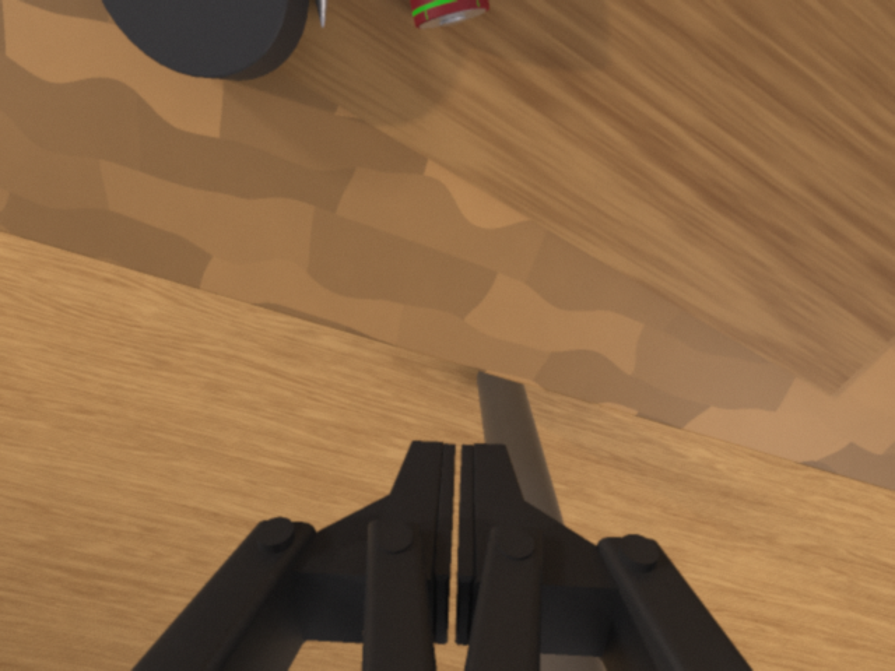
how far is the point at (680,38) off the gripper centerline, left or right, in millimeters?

Probably 78 millimeters to the right.

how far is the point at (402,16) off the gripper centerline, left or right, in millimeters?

Probably 24 millimeters to the left.

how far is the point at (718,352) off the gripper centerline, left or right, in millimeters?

Probably 126 millimeters to the right.

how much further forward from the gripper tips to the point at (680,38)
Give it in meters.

0.148 meters or so.

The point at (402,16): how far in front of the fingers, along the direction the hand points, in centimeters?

Roughly 14.3 centimeters ahead of the tips.

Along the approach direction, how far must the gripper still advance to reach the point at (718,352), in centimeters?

The point at (718,352): 15.4 centimeters.

